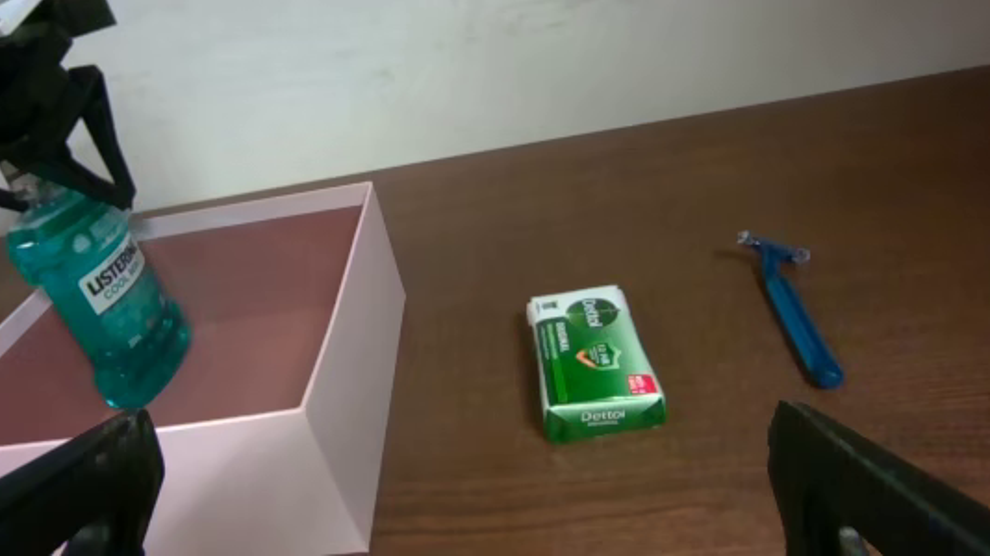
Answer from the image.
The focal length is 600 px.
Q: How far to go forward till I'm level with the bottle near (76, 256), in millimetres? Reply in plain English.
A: Moving straight along its axis, the tool tip reaches the level of the bottle near (76, 256) after 216 mm.
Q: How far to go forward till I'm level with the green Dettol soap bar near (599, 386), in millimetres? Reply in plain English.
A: Moving straight along its axis, the tool tip reaches the level of the green Dettol soap bar near (599, 386) after 158 mm.
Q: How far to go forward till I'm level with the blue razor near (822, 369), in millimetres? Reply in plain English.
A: Moving straight along its axis, the tool tip reaches the level of the blue razor near (822, 369) after 166 mm.
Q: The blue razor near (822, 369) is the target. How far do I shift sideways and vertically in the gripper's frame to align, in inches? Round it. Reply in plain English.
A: The in-plane displacement from the gripper axis to the blue razor near (822, 369) amounts to 7 in right and 5 in down.
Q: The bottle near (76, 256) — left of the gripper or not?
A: yes
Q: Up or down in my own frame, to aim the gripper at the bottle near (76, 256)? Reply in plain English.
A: To aim directly at the bottle near (76, 256), the end effector must shift, in its own frame, down.
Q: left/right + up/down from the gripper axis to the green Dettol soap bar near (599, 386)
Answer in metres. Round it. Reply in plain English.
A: In gripper coordinates, pointing the fingers straight at the green Dettol soap bar near (599, 386) calls for a shift of 0.07 m right and 0.12 m down.
